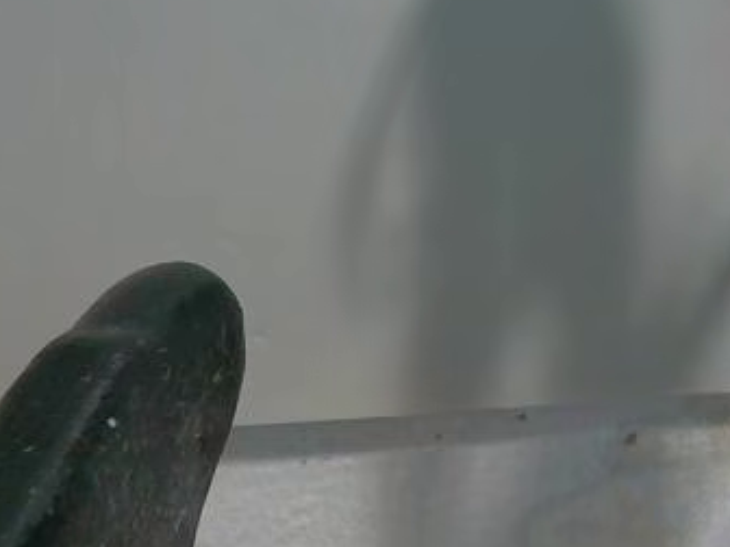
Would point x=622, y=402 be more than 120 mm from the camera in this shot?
Yes
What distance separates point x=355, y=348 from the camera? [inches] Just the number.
8.1
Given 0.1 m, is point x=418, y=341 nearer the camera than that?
No
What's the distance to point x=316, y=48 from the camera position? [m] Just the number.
0.176
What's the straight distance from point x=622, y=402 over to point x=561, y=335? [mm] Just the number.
30
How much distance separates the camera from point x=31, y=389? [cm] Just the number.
7.2
